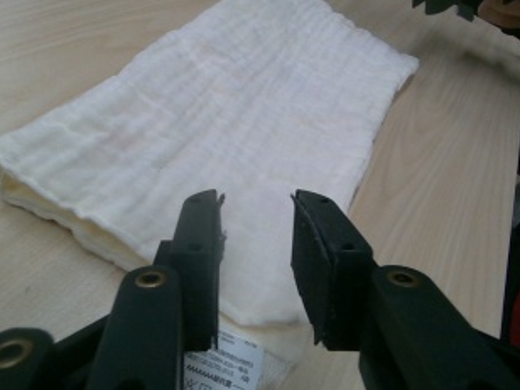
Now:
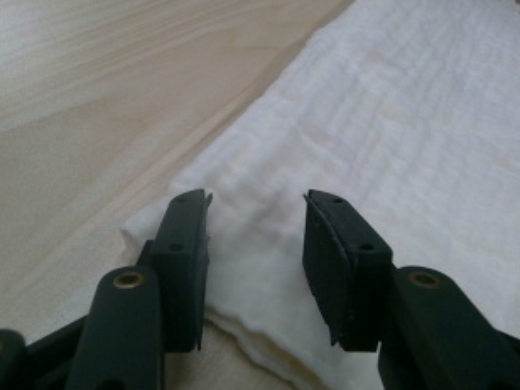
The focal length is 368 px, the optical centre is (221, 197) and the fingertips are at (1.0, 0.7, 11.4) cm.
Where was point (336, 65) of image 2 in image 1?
[175, 53]
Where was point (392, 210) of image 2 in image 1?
[210, 150]
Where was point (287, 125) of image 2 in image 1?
[127, 87]
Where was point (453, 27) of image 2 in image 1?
[286, 33]
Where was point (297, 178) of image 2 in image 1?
[135, 122]
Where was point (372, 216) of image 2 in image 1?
[194, 156]
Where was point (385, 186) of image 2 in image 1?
[209, 135]
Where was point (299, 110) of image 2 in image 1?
[137, 77]
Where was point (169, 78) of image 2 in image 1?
[45, 68]
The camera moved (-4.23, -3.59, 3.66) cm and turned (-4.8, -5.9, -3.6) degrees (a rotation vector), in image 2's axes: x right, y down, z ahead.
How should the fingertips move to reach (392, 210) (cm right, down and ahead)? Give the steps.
In image 1: (210, 150)
Lens distortion: small
Corrected for the turn = (210, 150) rotated by (4.8, 5.9, 3.6) degrees = (252, 119)
Parallax in x = 252 - 392 = -140 px
Pixels from centre = 252 - 221 = 31 px
Depth = (focal length * move right - pixels from centre * move ahead) / parallax = (368 * (-4.23) - 31 * 3.66) / (-140) = (-1556.64 - 113.46) / (-140) = -1670.1 / (-140) = 11.9 cm
Right of the camera = (x - centre x) * depth / focal length = (392 - 221) * 11.9 / 368 = 5.5 cm
Down from the camera = (y - centre y) * depth / focal length = (210 - 197) * 11.9 / 368 = 0.4 cm
Offset = (right, down, depth) - fingertips = (5.5, 0.4, 11.9) - (1.0, 0.7, 11.4) = (4.5, -0.3, 0.5) cm
Between the fingers? maybe
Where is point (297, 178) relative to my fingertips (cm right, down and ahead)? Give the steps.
In image 1: (135, 122)
Lens distortion: small
Corrected for the turn = (135, 122) rotated by (4.8, 5.9, 3.6) degrees = (179, 87)
Parallax in x = 179 - 297 = -118 px
Pixels from centre = 179 - 221 = -42 px
Depth = (focal length * move right - pixels from centre * move ahead) / parallax = (368 * (-4.23) - (-42) * 3.66) / (-118) = (-1556.64 - (-153.72)) / (-118) = -1402.92 / (-118) = 11.9 cm
Right of the camera = (x - centre x) * depth / focal length = (297 - 221) * 11.9 / 368 = 2.5 cm
Down from the camera = (y - centre y) * depth / focal length = (178 - 197) * 11.9 / 368 = -0.6 cm
Offset = (right, down, depth) - fingertips = (2.5, -0.6, 11.9) - (1.0, 0.7, 11.4) = (1.5, -1.3, 0.5) cm
Between the fingers? maybe
